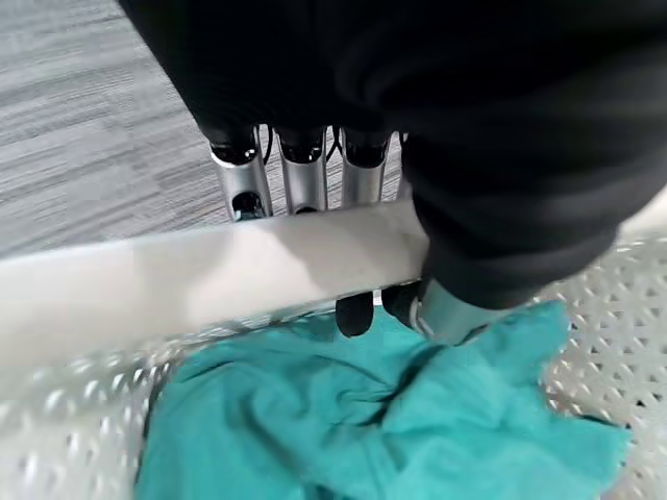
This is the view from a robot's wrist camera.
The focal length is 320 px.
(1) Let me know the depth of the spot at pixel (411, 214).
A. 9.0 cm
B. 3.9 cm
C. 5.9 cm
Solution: A
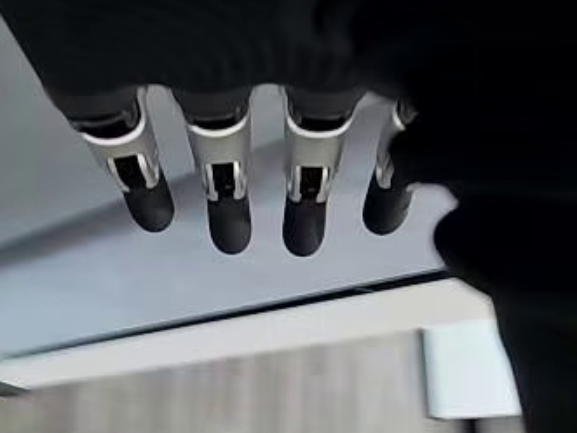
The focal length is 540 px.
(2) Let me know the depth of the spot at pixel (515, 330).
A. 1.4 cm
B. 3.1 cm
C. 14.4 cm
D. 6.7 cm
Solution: D
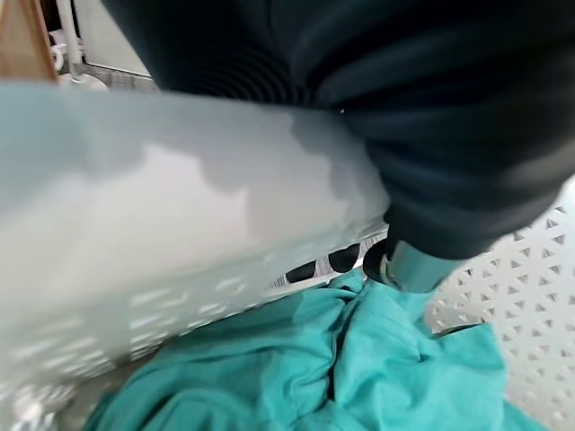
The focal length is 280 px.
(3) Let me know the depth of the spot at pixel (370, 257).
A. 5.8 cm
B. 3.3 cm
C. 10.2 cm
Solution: C
